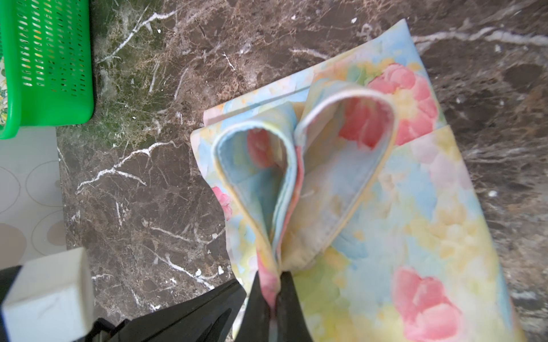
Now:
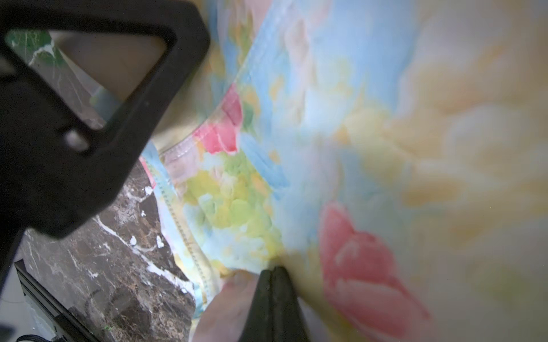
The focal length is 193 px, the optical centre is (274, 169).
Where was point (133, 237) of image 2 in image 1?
[198, 269]
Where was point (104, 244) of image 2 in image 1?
[171, 279]
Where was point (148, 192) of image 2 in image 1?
[214, 237]
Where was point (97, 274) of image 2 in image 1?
[159, 306]
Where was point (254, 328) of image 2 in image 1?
on the gripper
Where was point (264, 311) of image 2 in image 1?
on the gripper
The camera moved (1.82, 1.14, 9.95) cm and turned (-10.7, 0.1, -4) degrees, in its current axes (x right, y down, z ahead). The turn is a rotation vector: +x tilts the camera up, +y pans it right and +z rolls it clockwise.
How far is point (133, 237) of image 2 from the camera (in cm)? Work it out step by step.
Same point in image 1: (198, 269)
Lens distortion: small, but non-square pixels can throw off triangulation
Depth by eye ~ 16.8 cm
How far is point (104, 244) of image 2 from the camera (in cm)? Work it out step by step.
Same point in image 1: (171, 279)
Lens distortion: small, but non-square pixels can throw off triangulation
Depth by eye ~ 19.7 cm
